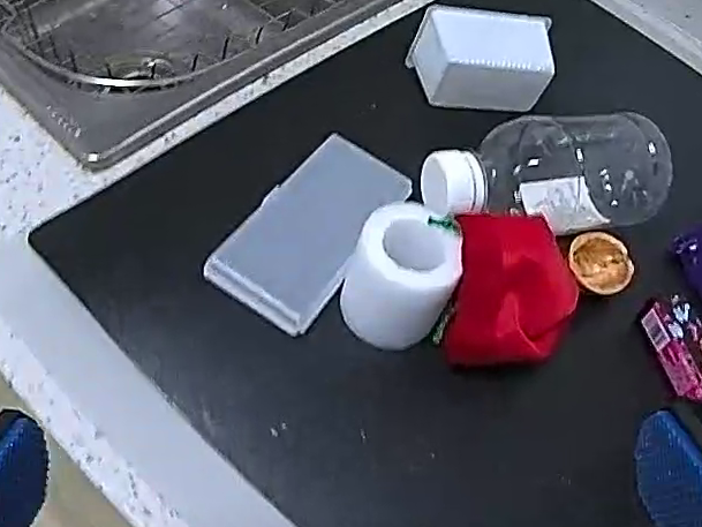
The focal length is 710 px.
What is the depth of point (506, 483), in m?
0.264
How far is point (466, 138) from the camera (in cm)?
38.9
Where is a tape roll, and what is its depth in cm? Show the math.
Position in the image: (404, 273)
Edges: (374, 345), (428, 210)
Apparent size = √((428 - 374)² + (345 - 210)²) = 145 px
Actual size ≈ 5.9 cm
Depth = focal length · actual size / apparent size = 710 · 5.9 / 145 = 28.9 cm
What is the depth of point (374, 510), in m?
0.249
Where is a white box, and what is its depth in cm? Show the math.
Position in the image: (474, 60)
Edges: (409, 52), (553, 69)
Apparent size = √((553 - 409)² + (69 - 52)²) = 145 px
Actual size ≈ 8.3 cm
Depth = focal length · actual size / apparent size = 710 · 8.3 / 145 = 40.6 cm
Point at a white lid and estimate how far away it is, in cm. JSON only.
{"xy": [448, 174], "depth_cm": 30.7}
